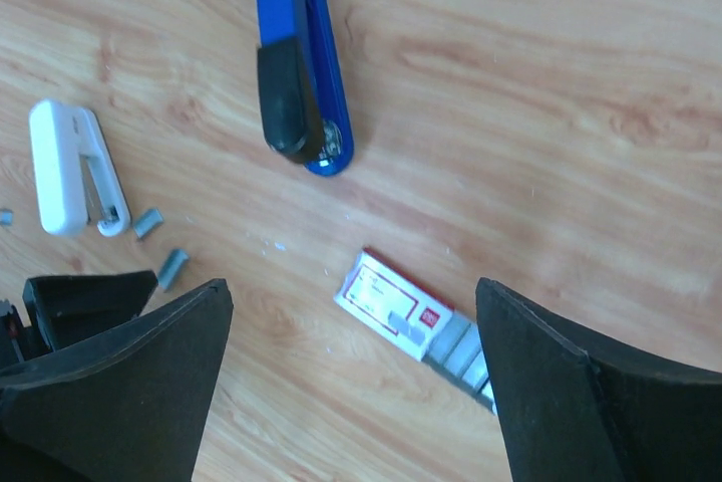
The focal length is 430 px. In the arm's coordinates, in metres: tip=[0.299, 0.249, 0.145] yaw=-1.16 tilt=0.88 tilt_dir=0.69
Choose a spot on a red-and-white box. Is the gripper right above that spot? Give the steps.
Red-and-white box: pixel (379, 295)
Going straight down, the gripper lands at: (411, 258)
Offset right in the image ≈ -0.019 m
Offset up in the image ≈ -0.023 m
Image right, in the arm's axes = (cos(yaw), sin(yaw)) = (cos(-1.16), sin(-1.16)) = (0.399, -0.917)
Image up, in the arm's axes = (-sin(yaw), cos(yaw)) = (0.917, 0.399)
Move = offset right × image right + offset up × image up = -0.019 × (0.399, -0.917) + (-0.023) × (0.917, 0.399) = (-0.029, 0.008) m
New position = tip + move = (0.299, 0.249) + (-0.029, 0.008) = (0.270, 0.257) m
Distance to move = √((-0.029)² + 0.008²) = 0.030 m
Lined up (within 0.02 m)? 0.030 ≥ 0.02, so no
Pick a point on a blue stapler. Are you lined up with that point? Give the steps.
Blue stapler: pixel (308, 135)
Going straight down, the gripper lands at: (411, 258)
Offset right in the image ≈ -0.043 m
Offset up in the image ≈ 0.069 m
Image right, in the arm's axes = (cos(yaw), sin(yaw)) = (cos(-1.16), sin(-1.16)) = (0.399, -0.917)
Image up, in the arm's axes = (-sin(yaw), cos(yaw)) = (0.917, 0.399)
Move = offset right × image right + offset up × image up = -0.043 × (0.399, -0.917) + 0.069 × (0.917, 0.399) = (0.046, 0.067) m
New position = tip + move = (0.299, 0.249) + (0.046, 0.067) = (0.345, 0.316) m
Distance to move = √(0.046² + 0.067²) = 0.081 m
Lined up (within 0.02 m)? 0.081 ≥ 0.02, so no
